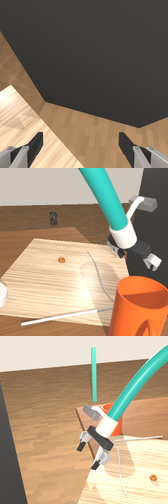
Range to the surface at [145, 64]?
[A] 16.2 in [B] 11.3 in [C] 23.2 in [D] 33.3 in

[A]

I want to know how far the surface at [29, 51] is from the camera.
[A] 42.7 in [B] 20.3 in

[B]

Let me know the depth of the surface at [3, 134].
[A] 25.3 in [B] 13.0 in [C] 6.7 in [D] 3.5 in

[C]

Can you tell if the surface at [103, 89] is closer to the camera than the surface at [81, 130]?
[A] Yes [B] No

[A]

camera to the surface at [87, 3] distance pls
[A] 3.0 in [B] 5.9 in [C] 11.5 in [D] 1.5 in

[C]

Is the surface at [70, 107] less than 84 in away from where the picture was taken?
[A] No [B] Yes

[B]

